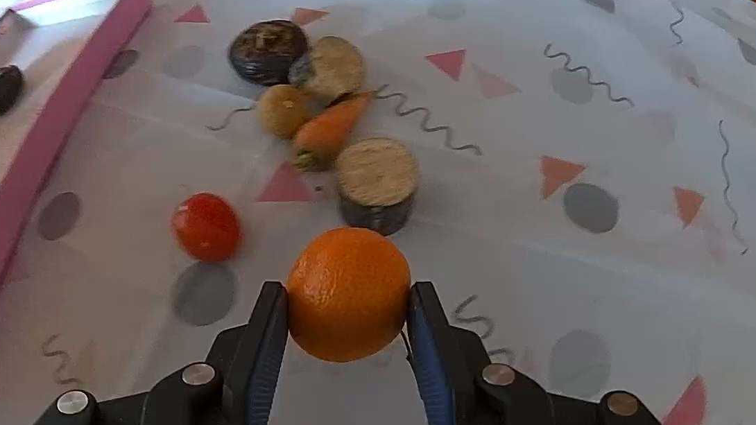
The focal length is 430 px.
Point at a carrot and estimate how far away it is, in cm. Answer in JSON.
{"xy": [331, 126], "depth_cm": 20.8}
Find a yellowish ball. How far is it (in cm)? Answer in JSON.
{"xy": [284, 109], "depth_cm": 21.1}
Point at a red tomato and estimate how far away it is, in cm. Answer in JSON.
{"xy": [207, 226], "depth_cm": 17.6}
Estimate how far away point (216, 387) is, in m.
0.07
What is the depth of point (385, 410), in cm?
14.9
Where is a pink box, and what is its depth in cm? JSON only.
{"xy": [36, 147], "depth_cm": 20.3}
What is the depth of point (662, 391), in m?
0.14
